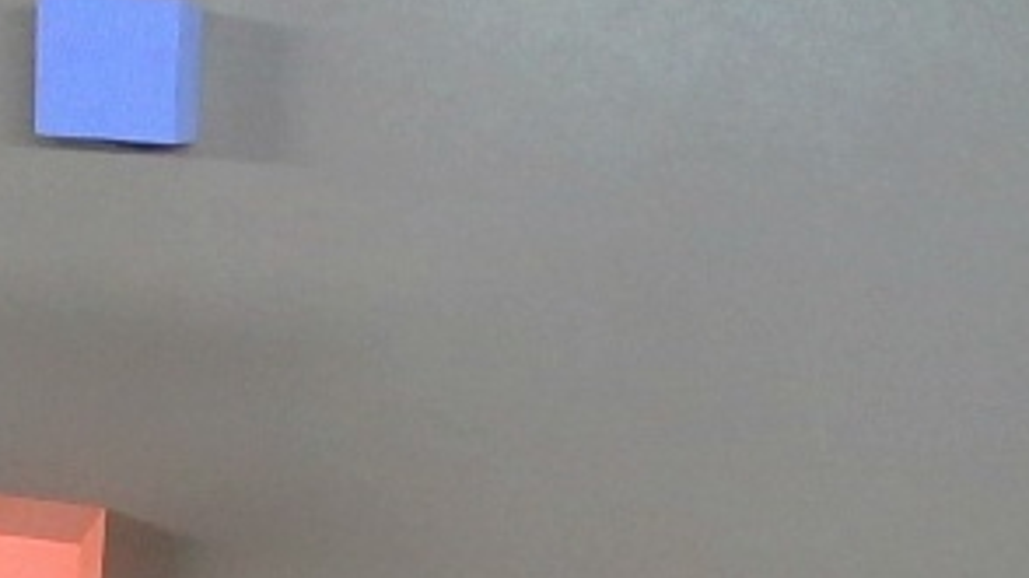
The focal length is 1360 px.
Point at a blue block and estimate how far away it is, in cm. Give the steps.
Location: (120, 54)
Edges: (35, 64), (196, 71)
Span in pixels = sqrt((196 - 35)**2 + (71 - 64)**2) = 161 px
Physical span ~ 6.8 cm
Distance = focal length * physical span / span in pixels = 1360 * 6.8 / 161 = 57.4 cm
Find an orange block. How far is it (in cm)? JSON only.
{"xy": [19, 555], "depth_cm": 62.2}
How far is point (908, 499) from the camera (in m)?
0.660
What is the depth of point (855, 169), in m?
0.624
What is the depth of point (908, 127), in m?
0.618
